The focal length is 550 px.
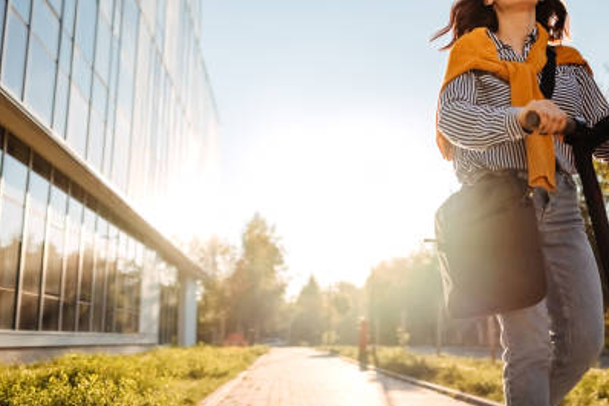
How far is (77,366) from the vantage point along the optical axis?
6924 mm

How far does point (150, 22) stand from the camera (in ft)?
65.6

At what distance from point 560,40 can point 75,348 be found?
14.7m

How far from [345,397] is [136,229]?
13146 mm

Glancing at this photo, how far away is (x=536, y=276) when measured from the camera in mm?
1832

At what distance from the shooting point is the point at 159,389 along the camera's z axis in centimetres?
638

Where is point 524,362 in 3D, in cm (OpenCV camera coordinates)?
(79, 57, 197)

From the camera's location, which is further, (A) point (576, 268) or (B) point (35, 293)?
(B) point (35, 293)

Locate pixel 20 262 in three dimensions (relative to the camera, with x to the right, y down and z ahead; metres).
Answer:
(-5.91, 1.25, 11.31)

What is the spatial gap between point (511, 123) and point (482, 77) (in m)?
0.43

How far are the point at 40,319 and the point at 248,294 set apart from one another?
3558cm

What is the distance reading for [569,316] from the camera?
79.4 inches

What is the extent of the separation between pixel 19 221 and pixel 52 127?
2076 millimetres

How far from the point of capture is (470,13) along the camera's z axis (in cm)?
258

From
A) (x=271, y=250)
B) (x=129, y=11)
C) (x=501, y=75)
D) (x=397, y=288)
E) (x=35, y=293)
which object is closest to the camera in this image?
(x=501, y=75)

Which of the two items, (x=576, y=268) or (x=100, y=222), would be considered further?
(x=100, y=222)

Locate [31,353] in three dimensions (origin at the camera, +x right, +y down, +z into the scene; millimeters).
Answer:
(-5932, 3260, 11713)

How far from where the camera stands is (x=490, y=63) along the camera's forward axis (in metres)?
2.16

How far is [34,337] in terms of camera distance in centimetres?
1186

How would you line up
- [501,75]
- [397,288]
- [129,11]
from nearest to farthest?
[501,75] → [129,11] → [397,288]

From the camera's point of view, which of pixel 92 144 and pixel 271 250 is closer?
pixel 92 144

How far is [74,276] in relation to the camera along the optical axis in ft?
47.7

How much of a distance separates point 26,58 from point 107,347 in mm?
10143
